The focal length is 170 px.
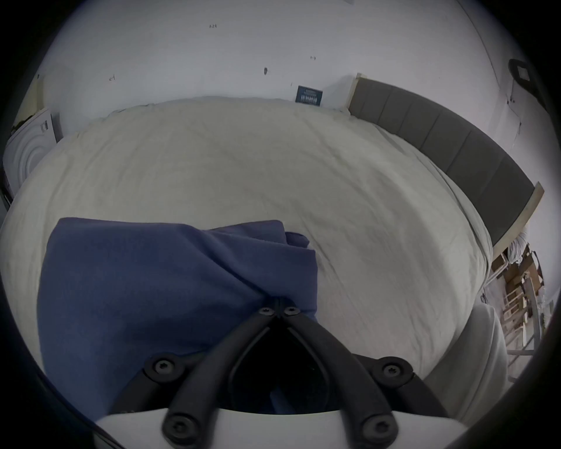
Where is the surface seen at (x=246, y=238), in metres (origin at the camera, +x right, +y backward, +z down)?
(-0.026, -0.123, 0.010)

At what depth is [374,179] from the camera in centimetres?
27.8

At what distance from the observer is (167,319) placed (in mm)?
86

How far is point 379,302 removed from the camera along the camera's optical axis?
0.131 m

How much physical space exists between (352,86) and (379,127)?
1.573 ft

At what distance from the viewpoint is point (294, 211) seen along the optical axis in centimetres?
18.3

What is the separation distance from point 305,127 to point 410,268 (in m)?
0.403

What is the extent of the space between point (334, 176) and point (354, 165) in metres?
0.086

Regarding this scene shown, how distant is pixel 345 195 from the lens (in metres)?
0.223

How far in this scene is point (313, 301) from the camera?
0.120 m

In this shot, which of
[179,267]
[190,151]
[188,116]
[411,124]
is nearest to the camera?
[179,267]

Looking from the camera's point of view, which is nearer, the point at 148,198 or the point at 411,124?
the point at 148,198

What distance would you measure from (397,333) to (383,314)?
2.8 centimetres

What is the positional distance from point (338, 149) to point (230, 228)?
1.000 ft

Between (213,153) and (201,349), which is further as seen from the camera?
(213,153)

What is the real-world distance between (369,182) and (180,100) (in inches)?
35.36

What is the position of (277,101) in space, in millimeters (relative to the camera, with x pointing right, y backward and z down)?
(-17, -704, -636)

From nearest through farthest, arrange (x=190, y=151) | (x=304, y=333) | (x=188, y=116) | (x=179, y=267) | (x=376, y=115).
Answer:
1. (x=304, y=333)
2. (x=179, y=267)
3. (x=190, y=151)
4. (x=188, y=116)
5. (x=376, y=115)

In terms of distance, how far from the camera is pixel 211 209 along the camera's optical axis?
0.159m

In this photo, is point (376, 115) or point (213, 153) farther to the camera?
point (376, 115)

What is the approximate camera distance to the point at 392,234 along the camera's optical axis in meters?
0.193

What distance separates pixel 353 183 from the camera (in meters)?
0.250

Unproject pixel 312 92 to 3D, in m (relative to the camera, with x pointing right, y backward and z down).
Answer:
(0.210, -0.851, -0.874)
